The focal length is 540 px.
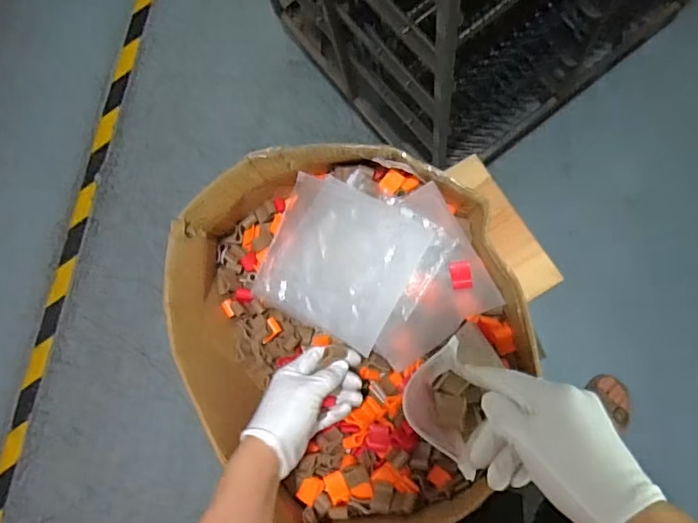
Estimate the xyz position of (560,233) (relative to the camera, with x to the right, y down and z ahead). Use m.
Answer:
(0.532, -0.071, 1.351)

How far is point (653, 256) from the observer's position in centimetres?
127.4

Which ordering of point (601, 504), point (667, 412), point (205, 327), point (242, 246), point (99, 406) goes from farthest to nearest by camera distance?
point (99, 406) → point (667, 412) → point (242, 246) → point (205, 327) → point (601, 504)

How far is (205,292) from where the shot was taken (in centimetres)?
62.8

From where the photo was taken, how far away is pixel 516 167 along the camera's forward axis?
1.348 metres

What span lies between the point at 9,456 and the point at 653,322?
1.608 m

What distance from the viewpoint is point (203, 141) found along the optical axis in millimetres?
1444

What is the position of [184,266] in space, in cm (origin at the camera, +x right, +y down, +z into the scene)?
(-17.4, 0.5, 57.1)

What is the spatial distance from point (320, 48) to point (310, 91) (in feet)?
0.408

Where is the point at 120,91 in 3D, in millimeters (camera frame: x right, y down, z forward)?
(-644, -478, 1514)

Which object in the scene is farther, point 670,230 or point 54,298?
point 54,298

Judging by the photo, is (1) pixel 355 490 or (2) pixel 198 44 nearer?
(1) pixel 355 490

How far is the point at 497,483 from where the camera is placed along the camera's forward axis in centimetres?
38.5

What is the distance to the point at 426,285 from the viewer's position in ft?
1.791

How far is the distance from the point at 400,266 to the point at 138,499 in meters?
1.112

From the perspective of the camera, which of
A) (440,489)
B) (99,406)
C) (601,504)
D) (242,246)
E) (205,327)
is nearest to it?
(601,504)

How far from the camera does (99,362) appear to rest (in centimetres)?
137.6

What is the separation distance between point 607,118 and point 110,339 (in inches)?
52.59

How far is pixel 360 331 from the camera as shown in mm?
555

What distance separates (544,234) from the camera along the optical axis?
1.363 meters

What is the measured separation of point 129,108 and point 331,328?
3.954 feet

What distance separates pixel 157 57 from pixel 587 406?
150.8 cm

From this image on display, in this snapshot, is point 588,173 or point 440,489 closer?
point 440,489
